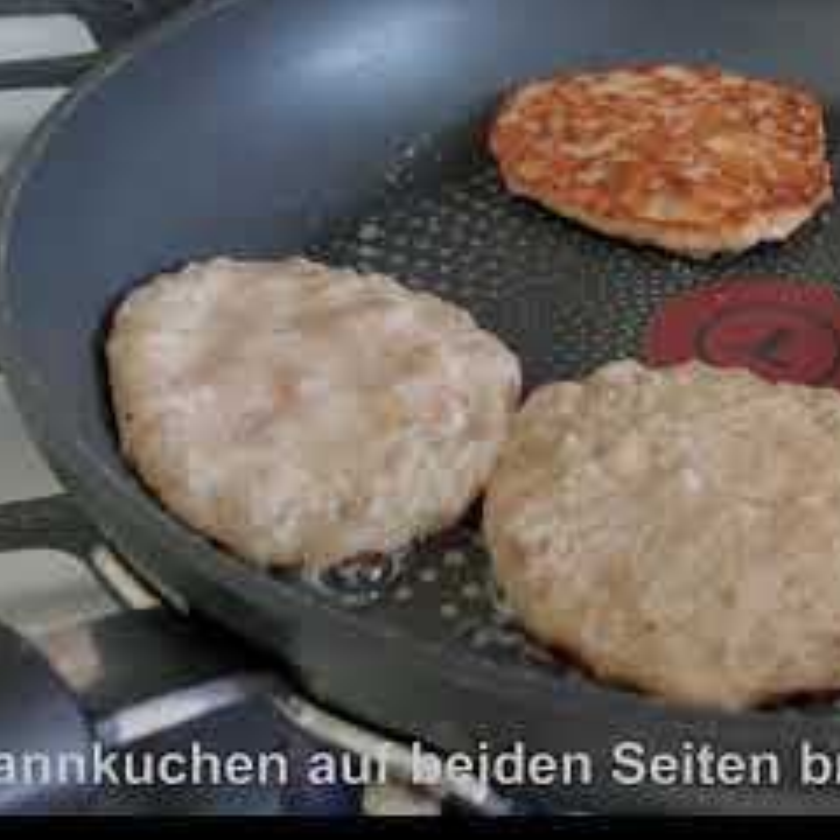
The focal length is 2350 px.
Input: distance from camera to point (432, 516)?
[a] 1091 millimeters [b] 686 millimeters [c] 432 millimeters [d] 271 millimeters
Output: [c] 432 millimeters
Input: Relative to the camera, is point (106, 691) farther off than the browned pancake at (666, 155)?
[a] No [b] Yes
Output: [a] No
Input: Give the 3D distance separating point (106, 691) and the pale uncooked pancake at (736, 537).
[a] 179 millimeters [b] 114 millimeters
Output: [b] 114 millimeters
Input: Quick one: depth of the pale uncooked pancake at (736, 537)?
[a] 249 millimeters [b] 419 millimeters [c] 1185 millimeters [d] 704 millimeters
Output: [b] 419 millimeters
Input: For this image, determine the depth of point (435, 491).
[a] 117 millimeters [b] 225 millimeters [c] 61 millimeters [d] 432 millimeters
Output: [d] 432 millimeters
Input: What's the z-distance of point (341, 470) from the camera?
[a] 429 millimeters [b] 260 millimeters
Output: [a] 429 millimeters
